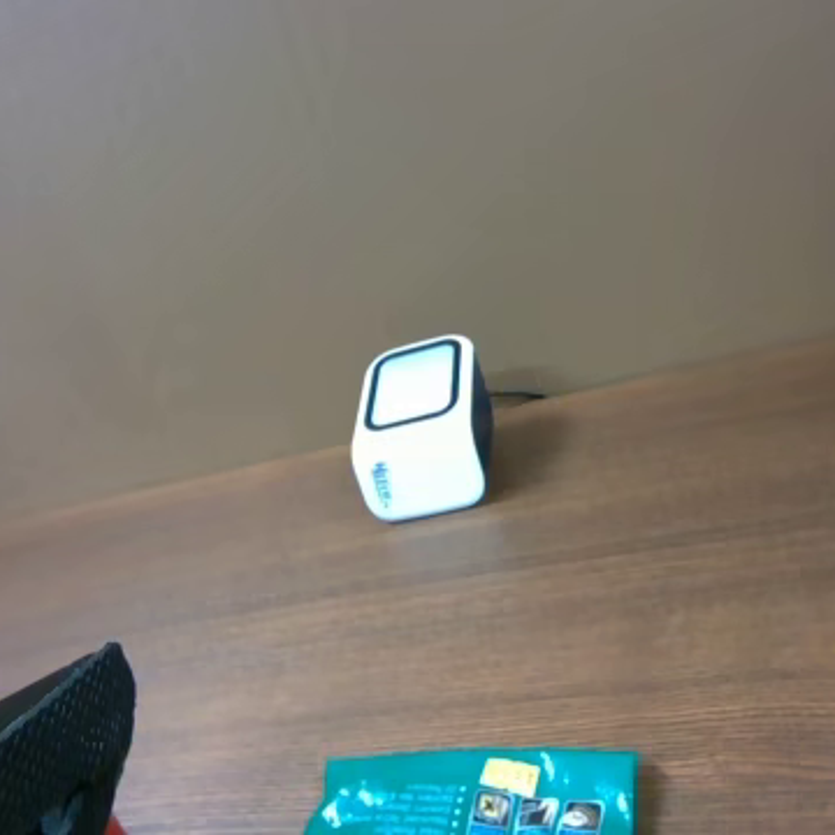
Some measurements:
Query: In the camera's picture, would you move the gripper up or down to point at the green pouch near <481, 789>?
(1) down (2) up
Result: (1)
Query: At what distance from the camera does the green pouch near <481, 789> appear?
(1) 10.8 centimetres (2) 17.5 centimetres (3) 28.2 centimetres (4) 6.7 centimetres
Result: (3)
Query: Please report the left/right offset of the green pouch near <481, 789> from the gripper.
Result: Left 0.6 centimetres.
